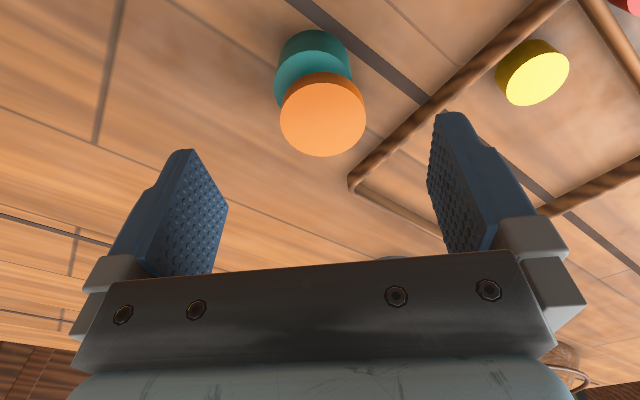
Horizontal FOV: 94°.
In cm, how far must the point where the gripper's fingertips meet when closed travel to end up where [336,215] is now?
16.8

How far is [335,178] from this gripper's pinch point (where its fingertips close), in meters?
0.127

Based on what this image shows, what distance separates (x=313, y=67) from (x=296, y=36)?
27 millimetres

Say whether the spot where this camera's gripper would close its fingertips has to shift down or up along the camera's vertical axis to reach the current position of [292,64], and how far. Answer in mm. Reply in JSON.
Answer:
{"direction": "up", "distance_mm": 56}

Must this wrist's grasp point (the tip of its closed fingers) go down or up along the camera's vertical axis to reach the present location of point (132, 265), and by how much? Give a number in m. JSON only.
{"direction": "down", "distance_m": 0.033}

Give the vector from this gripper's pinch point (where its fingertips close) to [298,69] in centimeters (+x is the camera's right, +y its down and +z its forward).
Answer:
(-1.0, -5.4, 2.7)

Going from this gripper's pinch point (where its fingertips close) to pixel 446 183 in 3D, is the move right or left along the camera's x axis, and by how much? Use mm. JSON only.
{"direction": "right", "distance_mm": 45}

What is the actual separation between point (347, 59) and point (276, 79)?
4.2cm

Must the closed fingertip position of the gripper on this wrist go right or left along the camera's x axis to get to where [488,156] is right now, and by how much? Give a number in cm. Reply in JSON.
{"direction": "right", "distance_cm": 5.2}

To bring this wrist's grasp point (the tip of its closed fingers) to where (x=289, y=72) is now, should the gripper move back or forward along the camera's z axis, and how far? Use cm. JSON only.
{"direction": "forward", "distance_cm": 2.8}

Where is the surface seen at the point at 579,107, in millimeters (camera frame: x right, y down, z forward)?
(177, -63, 206)

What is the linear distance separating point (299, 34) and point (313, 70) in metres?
0.027

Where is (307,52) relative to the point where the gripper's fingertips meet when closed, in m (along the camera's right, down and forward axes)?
(-0.005, -0.060, 0.021)

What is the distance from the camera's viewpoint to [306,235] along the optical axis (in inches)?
12.60

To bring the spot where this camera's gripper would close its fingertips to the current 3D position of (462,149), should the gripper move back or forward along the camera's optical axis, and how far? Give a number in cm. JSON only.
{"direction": "back", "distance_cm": 3.5}

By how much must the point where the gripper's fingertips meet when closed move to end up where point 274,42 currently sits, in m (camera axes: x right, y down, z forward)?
(-0.025, -0.077, 0.044)

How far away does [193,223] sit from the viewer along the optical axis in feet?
0.382

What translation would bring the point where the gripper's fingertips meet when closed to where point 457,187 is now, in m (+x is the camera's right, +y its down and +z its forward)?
(0.044, 0.010, -0.037)

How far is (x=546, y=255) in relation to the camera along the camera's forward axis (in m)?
0.068

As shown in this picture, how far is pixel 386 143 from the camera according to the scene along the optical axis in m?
0.222
